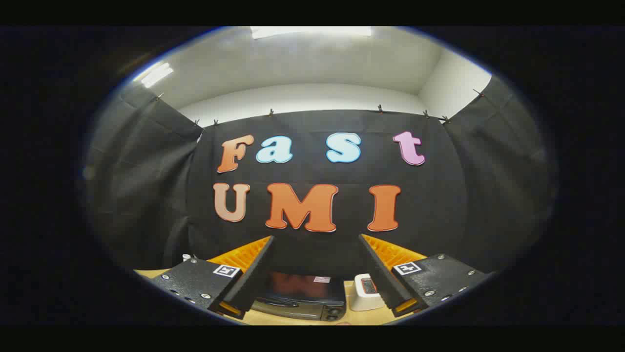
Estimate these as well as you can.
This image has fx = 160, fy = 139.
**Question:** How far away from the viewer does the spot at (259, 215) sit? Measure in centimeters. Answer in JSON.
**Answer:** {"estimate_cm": 87.3}

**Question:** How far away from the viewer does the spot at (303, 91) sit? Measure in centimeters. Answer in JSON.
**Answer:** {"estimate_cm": 188.9}

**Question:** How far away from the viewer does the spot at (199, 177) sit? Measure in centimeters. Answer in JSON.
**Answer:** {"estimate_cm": 100.2}

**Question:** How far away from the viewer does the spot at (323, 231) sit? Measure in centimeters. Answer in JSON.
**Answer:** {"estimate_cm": 80.8}

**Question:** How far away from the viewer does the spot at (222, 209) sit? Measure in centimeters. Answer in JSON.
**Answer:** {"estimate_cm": 91.7}

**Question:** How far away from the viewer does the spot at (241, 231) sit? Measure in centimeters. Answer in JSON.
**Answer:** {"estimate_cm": 86.9}

